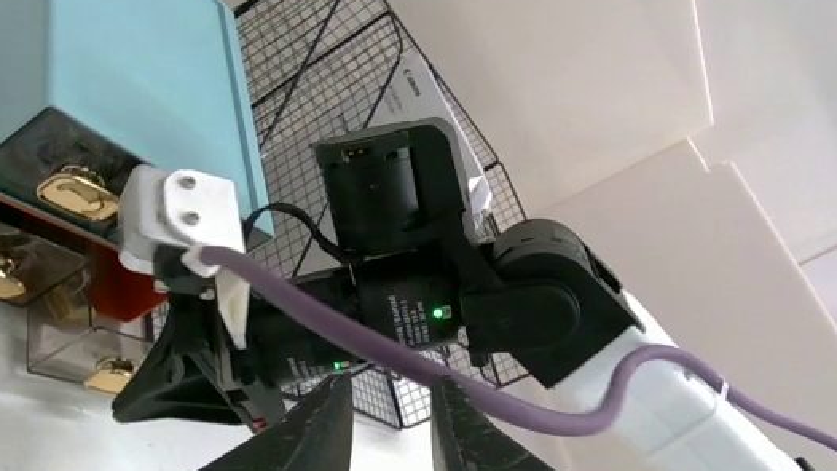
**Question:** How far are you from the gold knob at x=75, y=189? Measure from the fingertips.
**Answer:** 25.6 centimetres

